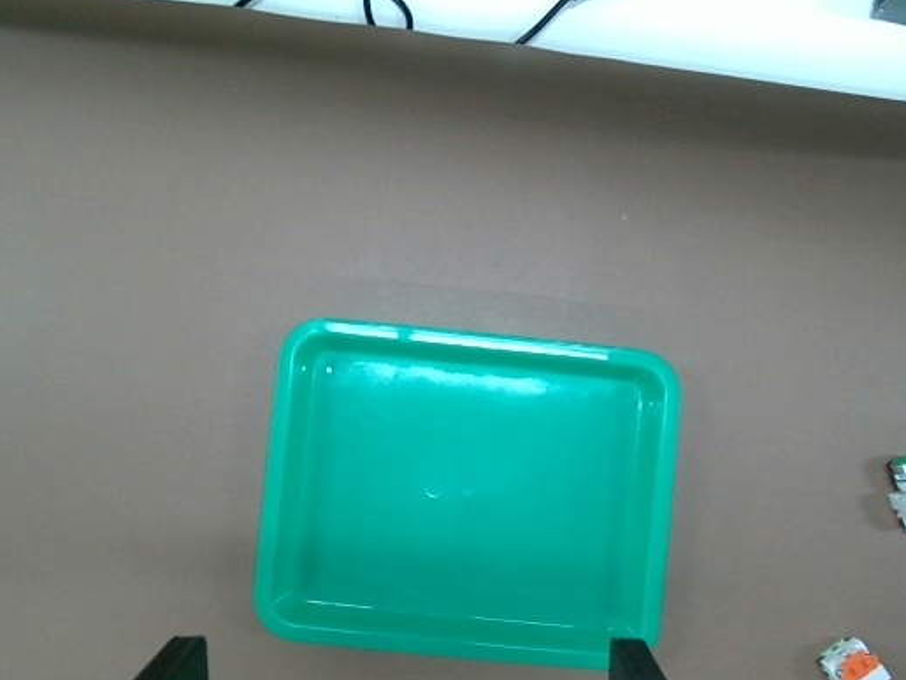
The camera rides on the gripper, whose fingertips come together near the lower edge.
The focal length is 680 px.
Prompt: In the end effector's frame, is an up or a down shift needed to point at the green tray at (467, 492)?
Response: Down.

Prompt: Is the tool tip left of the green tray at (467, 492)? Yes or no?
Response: Yes.

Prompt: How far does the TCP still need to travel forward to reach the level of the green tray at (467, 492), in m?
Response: 0.418m.

